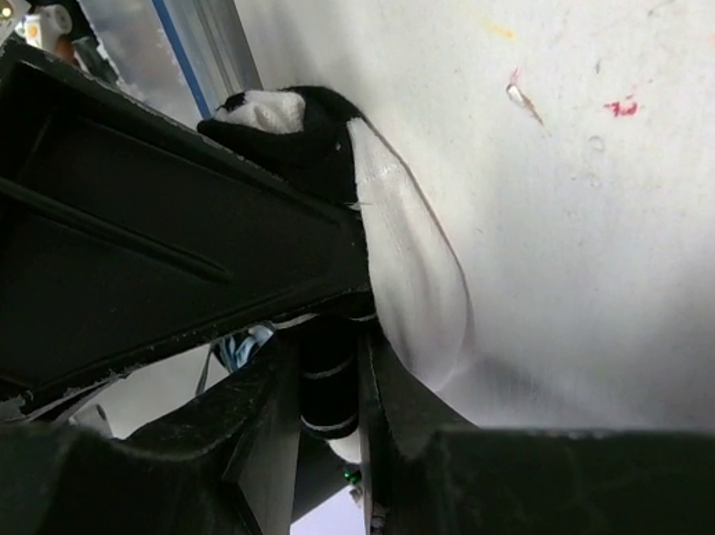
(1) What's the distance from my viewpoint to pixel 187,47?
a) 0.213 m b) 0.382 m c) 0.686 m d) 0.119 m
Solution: a
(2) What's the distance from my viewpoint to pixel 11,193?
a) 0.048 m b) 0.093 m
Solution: b
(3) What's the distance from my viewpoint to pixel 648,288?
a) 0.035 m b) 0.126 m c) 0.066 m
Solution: c
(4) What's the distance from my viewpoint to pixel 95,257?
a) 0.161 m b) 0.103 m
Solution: b
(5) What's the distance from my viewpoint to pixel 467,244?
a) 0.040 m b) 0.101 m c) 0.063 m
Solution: b
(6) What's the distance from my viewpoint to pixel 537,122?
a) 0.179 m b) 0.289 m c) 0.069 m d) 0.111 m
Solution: c
